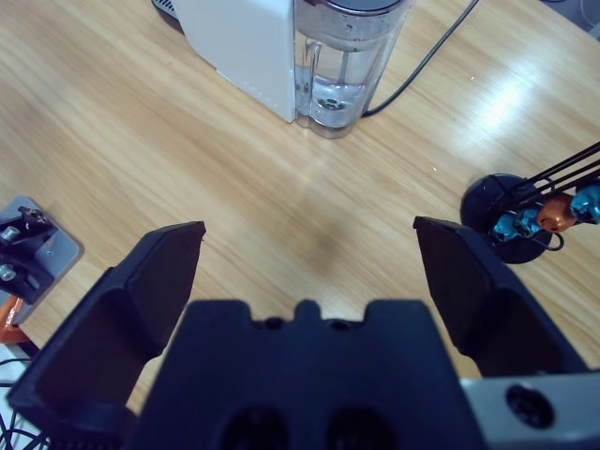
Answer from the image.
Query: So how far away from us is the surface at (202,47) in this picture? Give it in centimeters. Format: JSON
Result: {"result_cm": 34.4}
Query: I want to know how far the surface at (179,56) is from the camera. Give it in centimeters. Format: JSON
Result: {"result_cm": 37.0}
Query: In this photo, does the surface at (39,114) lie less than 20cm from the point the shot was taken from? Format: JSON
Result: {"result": false}
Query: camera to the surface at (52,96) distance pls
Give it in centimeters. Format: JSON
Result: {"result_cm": 35.4}
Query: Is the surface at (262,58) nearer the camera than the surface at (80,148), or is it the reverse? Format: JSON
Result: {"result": "surface at (262,58)"}
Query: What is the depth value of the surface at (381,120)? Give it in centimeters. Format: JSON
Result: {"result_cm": 36.0}
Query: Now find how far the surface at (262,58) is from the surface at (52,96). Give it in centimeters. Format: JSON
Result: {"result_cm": 29.9}
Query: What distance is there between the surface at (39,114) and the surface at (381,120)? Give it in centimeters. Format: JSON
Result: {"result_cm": 44.1}
